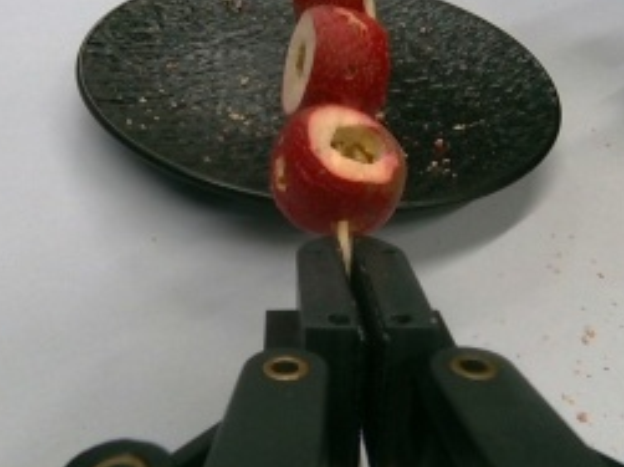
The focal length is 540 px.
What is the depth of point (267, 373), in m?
0.069
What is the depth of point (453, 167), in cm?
20.2
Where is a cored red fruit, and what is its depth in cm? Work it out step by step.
Pixel: (336, 157)
Opposite edges: (338, 105), (338, 222)
Apparent size = 222 - 105 = 117 px
True size ≈ 2.3 cm
Depth = focal length * true size / apparent size = 540 * 2.3 / 117 = 10.6 cm
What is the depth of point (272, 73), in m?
0.254
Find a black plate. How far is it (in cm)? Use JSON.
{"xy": [180, 63], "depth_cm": 24.8}
